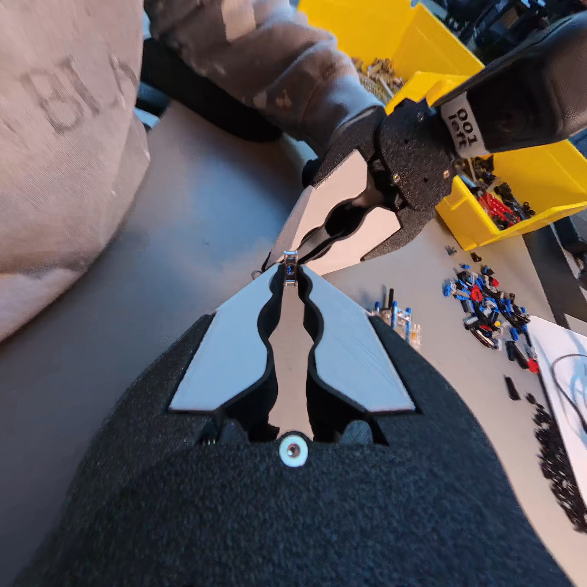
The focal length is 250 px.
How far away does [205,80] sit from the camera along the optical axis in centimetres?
26.9

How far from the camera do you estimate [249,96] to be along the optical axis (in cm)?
26.6

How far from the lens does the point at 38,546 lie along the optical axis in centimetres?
11.8

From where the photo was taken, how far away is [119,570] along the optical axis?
38 mm

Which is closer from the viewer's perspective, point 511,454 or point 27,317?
point 27,317

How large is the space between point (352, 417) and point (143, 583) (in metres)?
0.05

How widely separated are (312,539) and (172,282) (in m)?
0.19

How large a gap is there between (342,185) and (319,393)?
143 millimetres

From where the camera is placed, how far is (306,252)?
245 mm

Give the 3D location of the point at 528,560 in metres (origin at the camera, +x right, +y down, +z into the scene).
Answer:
(0.040, 0.045, 0.041)

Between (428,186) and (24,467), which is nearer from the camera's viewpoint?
(24,467)

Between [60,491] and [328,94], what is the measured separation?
13.77 inches

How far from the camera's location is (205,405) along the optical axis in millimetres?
64

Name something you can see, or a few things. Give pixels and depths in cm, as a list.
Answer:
- connector [289,269]: 14.3 cm
- white sheet [565,365]: 31.7 cm

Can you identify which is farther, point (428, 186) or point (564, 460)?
point (564, 460)

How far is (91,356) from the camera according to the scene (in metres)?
0.15

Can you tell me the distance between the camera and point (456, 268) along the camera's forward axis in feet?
1.09

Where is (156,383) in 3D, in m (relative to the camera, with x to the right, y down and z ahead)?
(-0.039, 0.026, 0.070)
